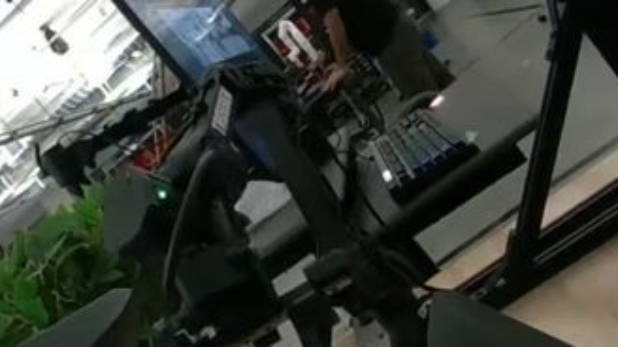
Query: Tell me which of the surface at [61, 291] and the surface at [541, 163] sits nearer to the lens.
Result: the surface at [61, 291]
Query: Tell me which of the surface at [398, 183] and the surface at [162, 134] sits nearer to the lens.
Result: the surface at [398, 183]
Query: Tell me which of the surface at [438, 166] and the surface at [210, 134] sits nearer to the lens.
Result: the surface at [210, 134]
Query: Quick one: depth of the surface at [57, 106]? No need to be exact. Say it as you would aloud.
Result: four hundred seventy centimetres
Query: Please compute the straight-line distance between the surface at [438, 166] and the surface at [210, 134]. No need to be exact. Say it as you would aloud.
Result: fifty-six centimetres
